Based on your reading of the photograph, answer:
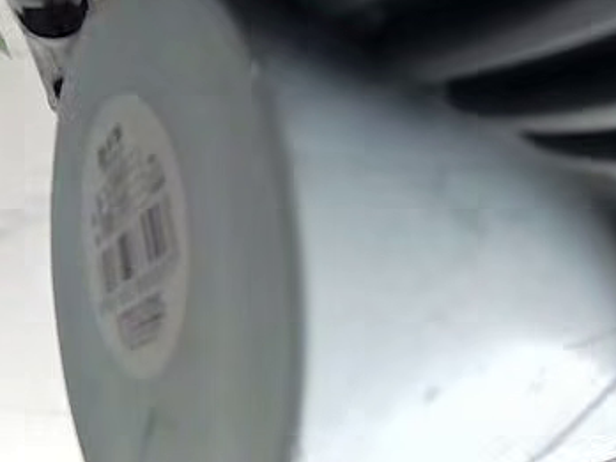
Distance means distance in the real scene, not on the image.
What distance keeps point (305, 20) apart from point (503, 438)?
0.059 m

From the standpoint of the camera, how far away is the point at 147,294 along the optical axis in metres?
0.075

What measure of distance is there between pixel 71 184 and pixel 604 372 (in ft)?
0.290

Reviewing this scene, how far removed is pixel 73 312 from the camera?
96 mm

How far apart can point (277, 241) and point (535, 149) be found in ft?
0.112

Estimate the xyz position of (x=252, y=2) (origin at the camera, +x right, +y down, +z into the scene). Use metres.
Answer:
(-0.006, -0.026, 0.058)

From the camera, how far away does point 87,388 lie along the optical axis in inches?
3.70

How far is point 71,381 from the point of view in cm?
10.1

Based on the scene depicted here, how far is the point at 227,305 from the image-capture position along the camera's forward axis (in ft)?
0.207

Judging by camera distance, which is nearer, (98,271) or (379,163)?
(379,163)

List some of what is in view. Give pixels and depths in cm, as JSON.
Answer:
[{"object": "round white sticker", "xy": [131, 218], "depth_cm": 7.7}, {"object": "black barcode", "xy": [124, 255], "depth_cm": 7.9}, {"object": "pale blue cup", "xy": [448, 307], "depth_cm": 6.3}]

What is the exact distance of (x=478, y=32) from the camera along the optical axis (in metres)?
0.055

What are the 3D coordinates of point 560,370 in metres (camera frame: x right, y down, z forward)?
(0.033, 0.018, 0.075)

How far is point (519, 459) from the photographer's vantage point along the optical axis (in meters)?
0.079

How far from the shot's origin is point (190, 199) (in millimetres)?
66

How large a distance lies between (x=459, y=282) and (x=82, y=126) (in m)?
0.064

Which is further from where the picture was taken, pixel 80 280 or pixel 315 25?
pixel 80 280

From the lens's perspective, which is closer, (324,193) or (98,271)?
(324,193)
